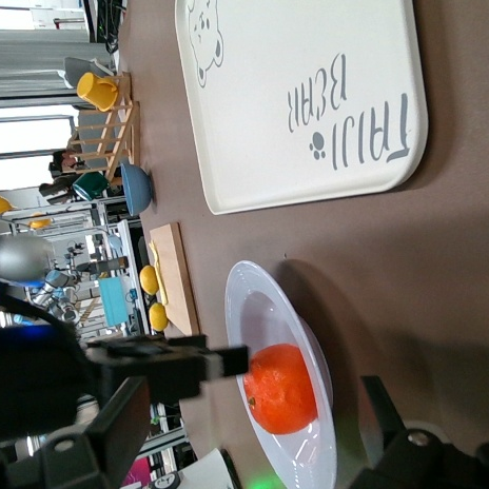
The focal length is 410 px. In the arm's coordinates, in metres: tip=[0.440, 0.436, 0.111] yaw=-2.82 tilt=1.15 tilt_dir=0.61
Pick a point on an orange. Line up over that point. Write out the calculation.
Orange: pixel (276, 383)
Going straight down, the gripper lands at: (453, 318)
Gap right in the picture: about -0.110 m
Gap up in the picture: about -0.109 m
Picture right, in the arm's axes = (cos(yaw), sin(yaw)) = (cos(-2.82), sin(-2.82)) = (-0.949, -0.316)
Picture up, in the arm's axes = (-sin(yaw), cos(yaw)) = (0.316, -0.949)
Move = gap right * picture right + gap up * picture up = -0.110 * (-0.949, -0.316) + (-0.109) * (0.316, -0.949) = (0.070, 0.138) m
Target = tip + move = (0.440, 0.436) + (0.070, 0.138) = (0.510, 0.574) m
Length of the move = sqrt(0.070^2 + 0.138^2) = 0.155 m
Lined up to begin with (within 0.02 m)? 0.155 >= 0.02, so no
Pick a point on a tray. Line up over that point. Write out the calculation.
Tray: pixel (305, 82)
Going straight down, the gripper lands at: (453, 318)
Gap right in the picture: about -0.147 m
Gap up in the picture: about 0.111 m
Picture right, in the arm's axes = (cos(yaw), sin(yaw)) = (cos(-2.82), sin(-2.82)) = (-0.949, -0.316)
Picture up, in the arm's axes = (-sin(yaw), cos(yaw)) = (0.316, -0.949)
Move = gap right * picture right + gap up * picture up = -0.147 * (-0.949, -0.316) + 0.111 * (0.316, -0.949) = (0.175, -0.059) m
Target = tip + move = (0.440, 0.436) + (0.175, -0.059) = (0.615, 0.377) m
Length of the move = sqrt(0.175^2 + (-0.059)^2) = 0.185 m
Lined up to begin with (within 0.02 m)? 0.185 >= 0.02, so no
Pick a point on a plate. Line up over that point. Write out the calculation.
Plate: pixel (262, 319)
Going straight down, the gripper lands at: (453, 318)
Gap right in the picture: about -0.206 m
Gap up in the picture: about -0.115 m
Picture right, in the arm's axes = (cos(yaw), sin(yaw)) = (cos(-2.82), sin(-2.82)) = (-0.949, -0.316)
Picture up, in the arm's axes = (-sin(yaw), cos(yaw)) = (0.316, -0.949)
Move = gap right * picture right + gap up * picture up = -0.206 * (-0.949, -0.316) + (-0.115) * (0.316, -0.949) = (0.159, 0.174) m
Target = tip + move = (0.440, 0.436) + (0.159, 0.174) = (0.599, 0.610) m
Length of the move = sqrt(0.159^2 + 0.174^2) = 0.236 m
Lined up to begin with (within 0.02 m)? 0.236 >= 0.02, so no
